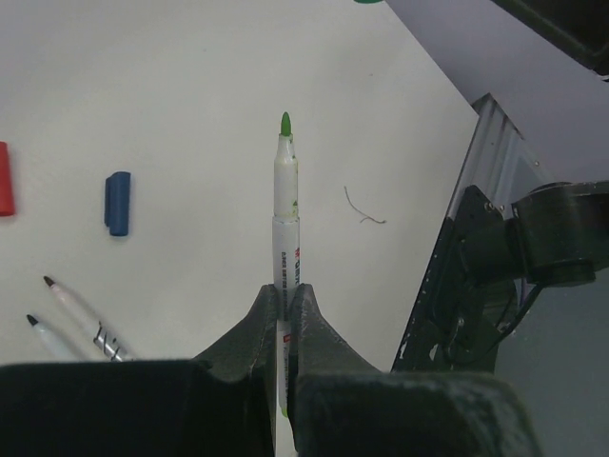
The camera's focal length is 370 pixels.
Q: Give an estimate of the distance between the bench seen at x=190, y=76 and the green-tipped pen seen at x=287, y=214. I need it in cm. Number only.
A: 22.3
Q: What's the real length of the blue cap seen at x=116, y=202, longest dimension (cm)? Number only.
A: 4.2
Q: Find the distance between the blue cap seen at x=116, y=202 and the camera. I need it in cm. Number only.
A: 23.3
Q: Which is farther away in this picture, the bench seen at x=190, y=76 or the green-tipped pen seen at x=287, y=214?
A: bench
